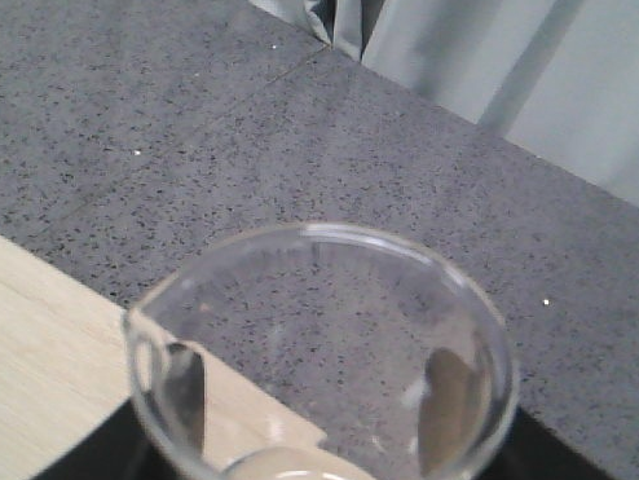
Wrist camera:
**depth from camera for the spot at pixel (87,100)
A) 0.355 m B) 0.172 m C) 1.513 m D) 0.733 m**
A) 0.355 m

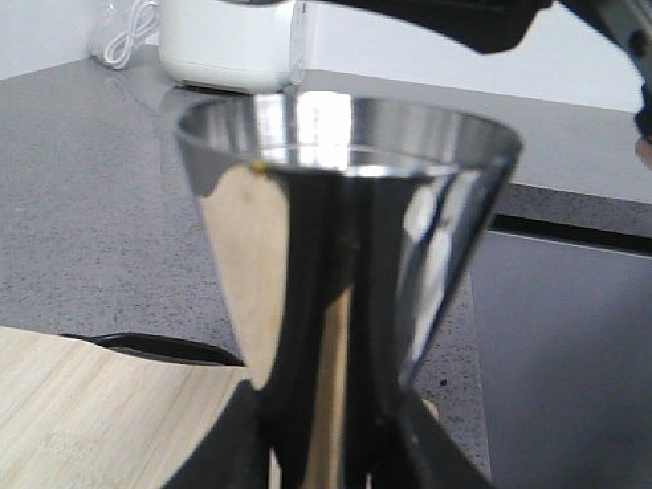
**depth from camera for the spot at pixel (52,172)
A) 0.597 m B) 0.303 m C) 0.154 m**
A) 0.597 m

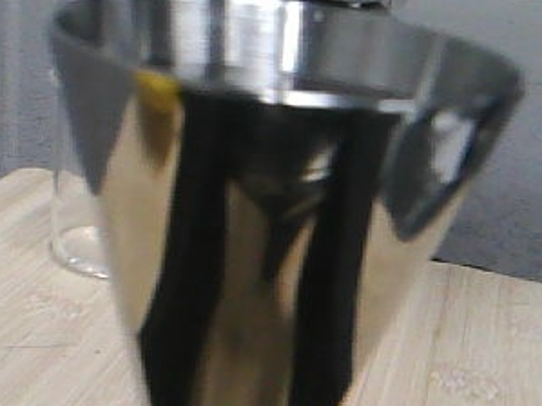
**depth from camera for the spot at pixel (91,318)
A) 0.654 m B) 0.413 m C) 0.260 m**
C) 0.260 m

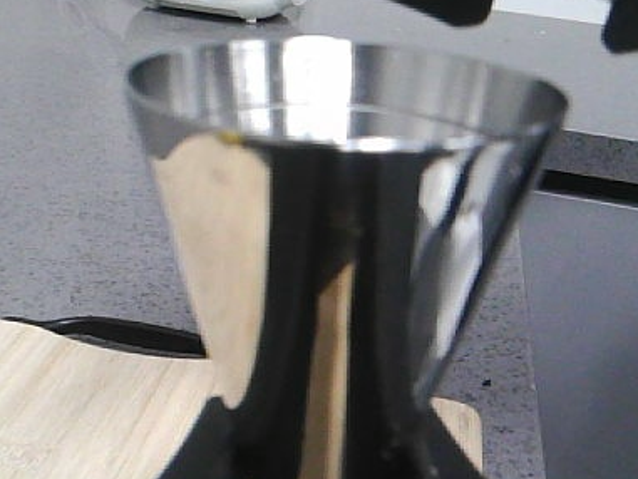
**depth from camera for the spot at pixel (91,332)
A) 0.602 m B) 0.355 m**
B) 0.355 m

